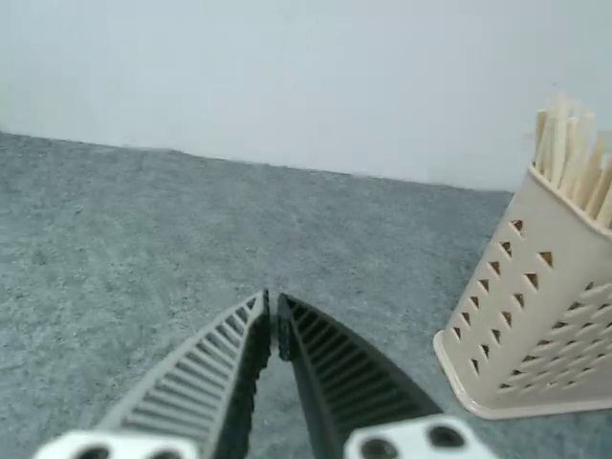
Operator: Pixel x=286, y=75 is how far from the camera?
Robot: 43.9 cm
Operator: Distance of the basket located at x=536, y=326 from camera < 10 cm? (yes/no)
Robot: no
Operator: Give the 3D distance separating pixel x=573, y=284 and the basket located at x=536, y=326.
Robot: 3.5 cm
Operator: From the camera, how far is pixel x=304, y=41?
Robot: 41.9 cm
Operator: I need to know which of pixel x=345, y=293 and pixel x=573, y=284 is farther from the camera.
Robot: pixel x=345, y=293
Operator: At what distance from the camera does pixel x=272, y=268 appear?
Robot: 36.6 cm
Operator: Pixel x=304, y=41 is how far from pixel x=408, y=350?
Robot: 29.9 cm
Operator: how far is it pixel x=272, y=268 to pixel x=60, y=268
Robot: 16.2 cm
